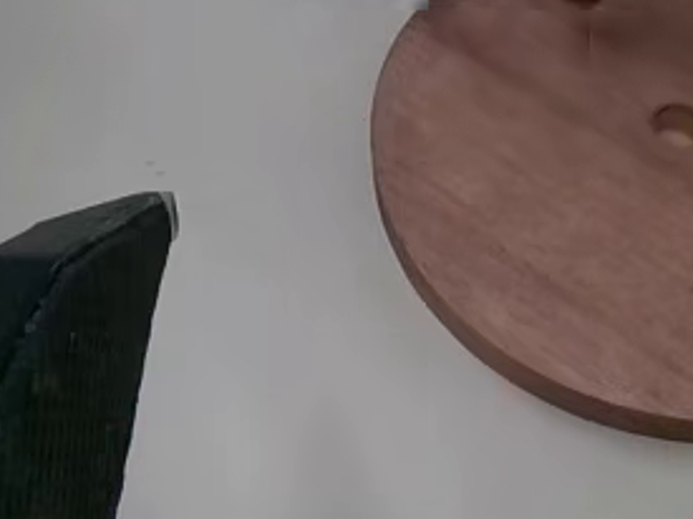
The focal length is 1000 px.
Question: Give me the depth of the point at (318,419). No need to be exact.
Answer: Measured from the camera, the point at (318,419) is 20 centimeters away.

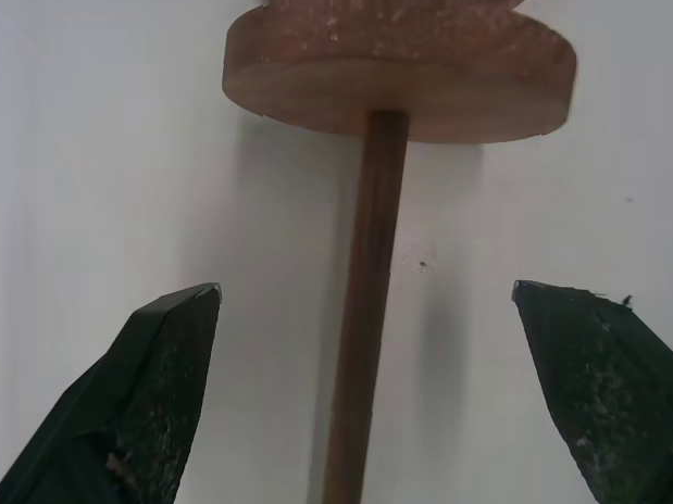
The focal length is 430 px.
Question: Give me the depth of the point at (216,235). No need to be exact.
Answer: Measured from the camera, the point at (216,235) is 16 centimeters away.

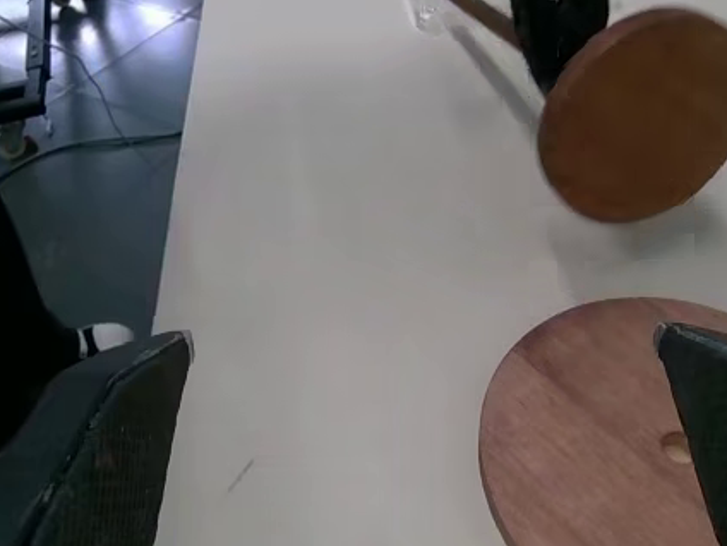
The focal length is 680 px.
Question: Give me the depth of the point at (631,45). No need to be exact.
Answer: Measured from the camera, the point at (631,45) is 25 centimeters away.

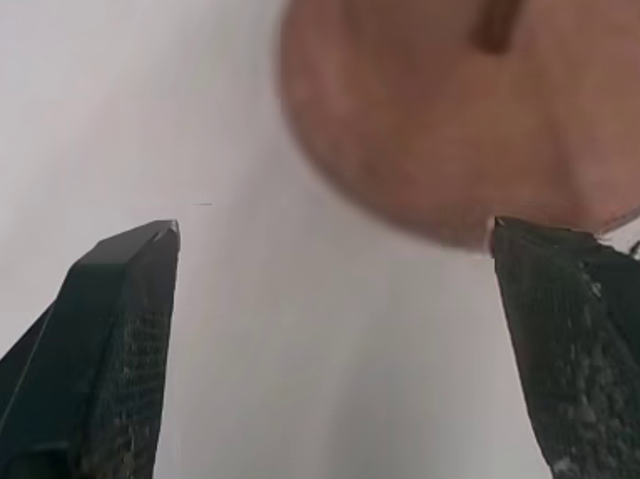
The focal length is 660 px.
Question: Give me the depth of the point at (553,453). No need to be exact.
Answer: Measured from the camera, the point at (553,453) is 8 centimeters away.

